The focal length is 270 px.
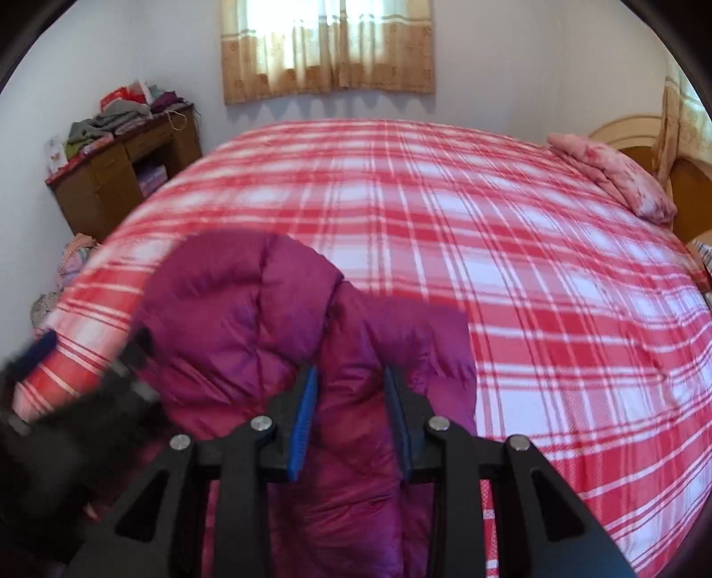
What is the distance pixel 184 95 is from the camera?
1514 millimetres

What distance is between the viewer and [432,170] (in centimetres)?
48.2

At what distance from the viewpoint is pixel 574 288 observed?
0.835ft

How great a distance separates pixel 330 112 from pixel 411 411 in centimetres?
215.4

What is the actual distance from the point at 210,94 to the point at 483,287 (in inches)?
97.73

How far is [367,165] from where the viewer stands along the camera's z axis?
49.5cm

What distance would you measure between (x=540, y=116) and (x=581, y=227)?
179.6cm

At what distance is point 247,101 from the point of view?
1.583m

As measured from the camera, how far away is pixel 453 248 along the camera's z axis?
0.304 m

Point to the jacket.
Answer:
[232,311]

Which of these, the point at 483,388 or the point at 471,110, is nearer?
the point at 483,388

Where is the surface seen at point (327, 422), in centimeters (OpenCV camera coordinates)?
(-1.5, 7.2, 16.1)

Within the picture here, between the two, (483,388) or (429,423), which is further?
(483,388)

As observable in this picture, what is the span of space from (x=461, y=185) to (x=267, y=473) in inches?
19.83

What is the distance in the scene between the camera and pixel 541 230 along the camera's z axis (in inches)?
13.26

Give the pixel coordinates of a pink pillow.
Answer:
(614, 178)

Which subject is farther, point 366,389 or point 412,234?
point 412,234

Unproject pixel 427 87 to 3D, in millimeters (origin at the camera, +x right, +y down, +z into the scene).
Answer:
(519, -1475, 1394)

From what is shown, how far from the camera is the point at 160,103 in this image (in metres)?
1.301
